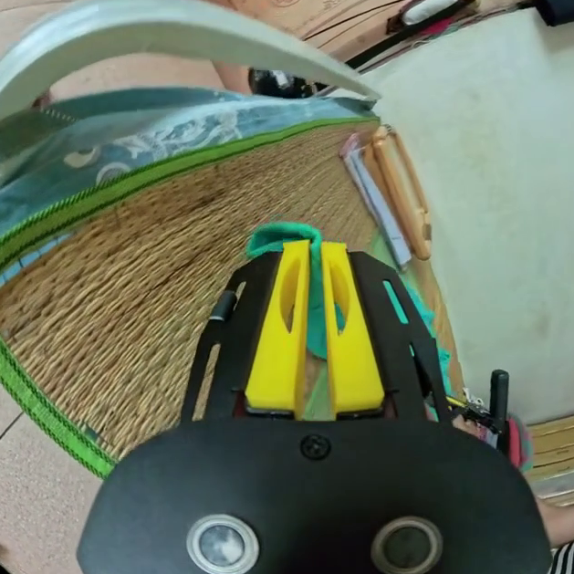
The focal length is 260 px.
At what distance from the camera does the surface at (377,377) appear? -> 69mm
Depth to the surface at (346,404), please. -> 65mm
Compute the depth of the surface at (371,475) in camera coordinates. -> 45mm
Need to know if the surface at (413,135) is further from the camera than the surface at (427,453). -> yes
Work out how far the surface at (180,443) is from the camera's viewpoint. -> 53mm
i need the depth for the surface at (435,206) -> 1090mm
